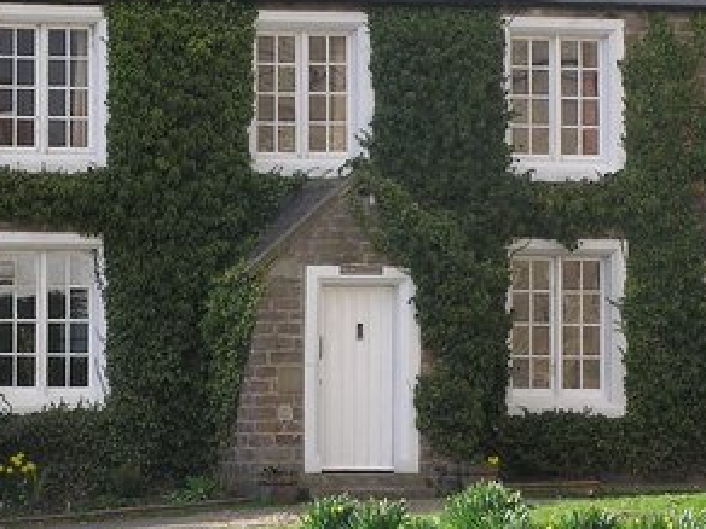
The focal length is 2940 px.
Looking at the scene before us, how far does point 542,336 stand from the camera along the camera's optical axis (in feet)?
117

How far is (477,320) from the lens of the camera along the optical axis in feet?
112

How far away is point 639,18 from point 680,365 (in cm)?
425

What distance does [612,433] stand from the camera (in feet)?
116

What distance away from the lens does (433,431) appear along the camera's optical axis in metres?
33.9

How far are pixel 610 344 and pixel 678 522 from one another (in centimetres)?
1406

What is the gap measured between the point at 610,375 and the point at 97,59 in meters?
7.30

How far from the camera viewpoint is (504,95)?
35295mm

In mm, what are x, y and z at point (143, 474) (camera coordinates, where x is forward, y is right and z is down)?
(33951, -2412, 2425)

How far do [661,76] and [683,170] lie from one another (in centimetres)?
117

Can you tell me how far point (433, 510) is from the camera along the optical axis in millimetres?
31488

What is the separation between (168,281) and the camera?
3416cm

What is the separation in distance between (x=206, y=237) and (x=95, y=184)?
58.0 inches

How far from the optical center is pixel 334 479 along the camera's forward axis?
3382 centimetres

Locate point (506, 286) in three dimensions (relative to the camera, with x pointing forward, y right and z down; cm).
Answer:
(3497, 182, 26)

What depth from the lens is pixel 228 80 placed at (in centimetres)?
3444

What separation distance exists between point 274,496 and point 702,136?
23.2 feet

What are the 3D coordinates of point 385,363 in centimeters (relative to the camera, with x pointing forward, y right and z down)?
(3423, 38, 115)
